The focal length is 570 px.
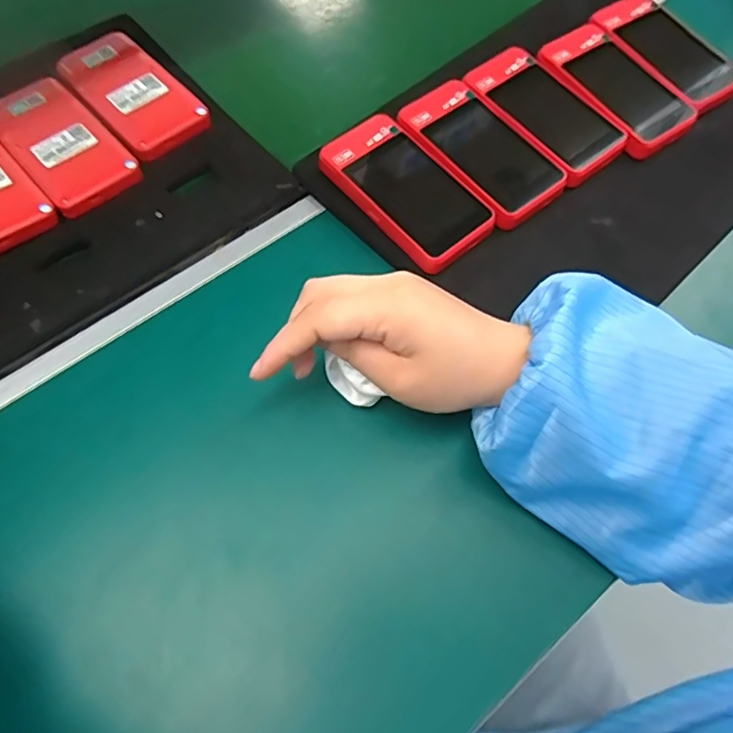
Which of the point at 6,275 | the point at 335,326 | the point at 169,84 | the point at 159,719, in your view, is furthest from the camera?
the point at 169,84

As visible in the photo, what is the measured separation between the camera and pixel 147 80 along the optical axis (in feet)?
1.39

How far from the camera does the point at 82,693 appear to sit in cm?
30.8

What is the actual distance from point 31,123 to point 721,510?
50.2 centimetres

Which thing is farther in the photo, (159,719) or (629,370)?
(159,719)

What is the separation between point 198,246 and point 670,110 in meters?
0.37

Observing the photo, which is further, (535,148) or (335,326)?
(535,148)

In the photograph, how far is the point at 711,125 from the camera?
1.432 feet

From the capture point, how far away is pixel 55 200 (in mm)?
378

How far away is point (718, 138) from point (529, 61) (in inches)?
6.14

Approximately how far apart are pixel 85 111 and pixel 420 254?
0.27 metres

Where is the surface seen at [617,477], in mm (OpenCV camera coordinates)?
(119, 53, 269)

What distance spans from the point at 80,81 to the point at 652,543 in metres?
0.49

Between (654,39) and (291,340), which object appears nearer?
(291,340)

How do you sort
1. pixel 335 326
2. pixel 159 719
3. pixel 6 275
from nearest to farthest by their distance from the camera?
pixel 335 326
pixel 159 719
pixel 6 275

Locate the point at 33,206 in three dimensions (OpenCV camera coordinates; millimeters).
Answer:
(-220, -105, 374)

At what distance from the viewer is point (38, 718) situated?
28.7 centimetres

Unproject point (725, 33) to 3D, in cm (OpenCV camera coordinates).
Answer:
(33.2, -30.8, 52.5)

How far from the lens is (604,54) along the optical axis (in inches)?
17.65

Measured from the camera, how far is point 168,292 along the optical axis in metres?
0.38

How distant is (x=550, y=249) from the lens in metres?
0.39

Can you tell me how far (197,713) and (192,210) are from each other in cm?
32.8

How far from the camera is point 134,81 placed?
0.42 meters
